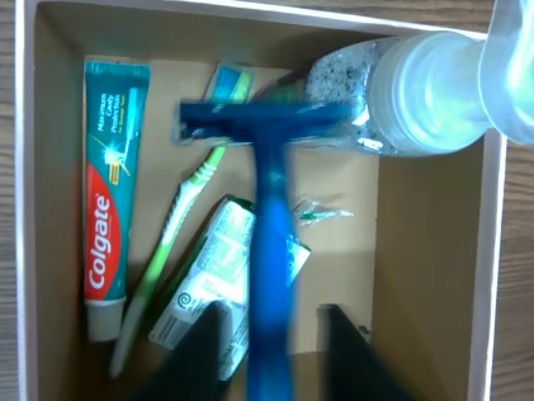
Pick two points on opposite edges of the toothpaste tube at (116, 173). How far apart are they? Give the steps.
Physical size ≈ 14.8 cm
Edge pixels: (116, 338), (117, 64)
Apparent size = √((117 − 116)² + (338 − 64)²) = 274 px
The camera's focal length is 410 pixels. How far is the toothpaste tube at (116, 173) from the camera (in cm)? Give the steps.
Depth = focal length × physical size ÷ apparent size = 410 × 14.8 ÷ 274 = 22.1 cm
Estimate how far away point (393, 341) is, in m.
0.252
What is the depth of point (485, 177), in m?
0.177
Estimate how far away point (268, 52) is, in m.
0.205
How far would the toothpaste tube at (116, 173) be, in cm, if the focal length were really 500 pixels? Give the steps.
Depth = focal length × physical size ÷ apparent size = 500 × 14.8 ÷ 274 = 27.0 cm
